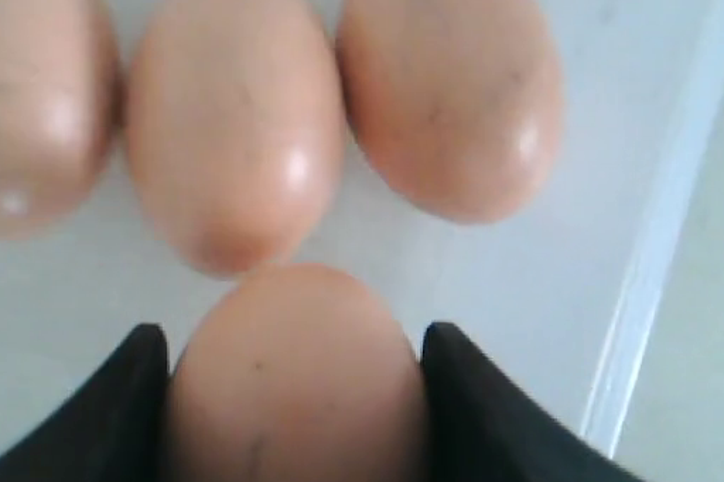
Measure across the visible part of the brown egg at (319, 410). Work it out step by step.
Actual size ≈ 3.5 cm
Edge pixels: (166, 410), (426, 410)
Size in the image = 426 − 166 = 260 px
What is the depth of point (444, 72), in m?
0.117
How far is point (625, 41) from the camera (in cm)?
17.1
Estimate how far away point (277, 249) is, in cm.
12.6
